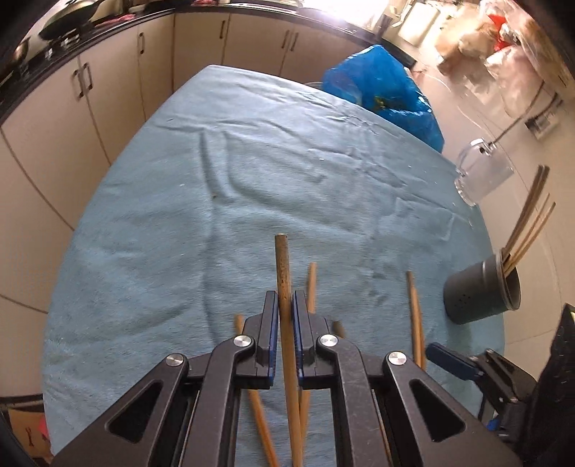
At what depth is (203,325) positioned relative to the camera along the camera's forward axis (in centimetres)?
15.3

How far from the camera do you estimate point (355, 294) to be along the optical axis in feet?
0.663

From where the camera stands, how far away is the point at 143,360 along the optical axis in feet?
0.411

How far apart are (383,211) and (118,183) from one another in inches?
12.36

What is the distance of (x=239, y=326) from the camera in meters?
0.161

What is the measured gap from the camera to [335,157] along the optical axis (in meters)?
0.280

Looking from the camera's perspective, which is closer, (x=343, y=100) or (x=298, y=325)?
(x=298, y=325)

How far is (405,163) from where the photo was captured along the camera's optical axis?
1.113 ft

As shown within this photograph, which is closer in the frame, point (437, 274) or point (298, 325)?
point (298, 325)

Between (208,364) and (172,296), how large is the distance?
0.109 metres

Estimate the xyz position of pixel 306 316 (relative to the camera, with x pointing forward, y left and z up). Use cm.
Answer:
(9.8, -1.0, -3.5)

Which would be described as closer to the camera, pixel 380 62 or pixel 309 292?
pixel 309 292

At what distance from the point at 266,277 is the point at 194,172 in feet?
0.429

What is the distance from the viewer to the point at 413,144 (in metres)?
0.392

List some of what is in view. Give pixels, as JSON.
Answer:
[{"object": "cup", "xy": [482, 296]}]

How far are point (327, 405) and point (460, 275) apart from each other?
0.233 m

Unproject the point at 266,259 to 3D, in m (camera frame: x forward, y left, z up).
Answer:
(0.192, 0.017, -0.016)

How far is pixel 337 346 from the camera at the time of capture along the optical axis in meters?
0.076
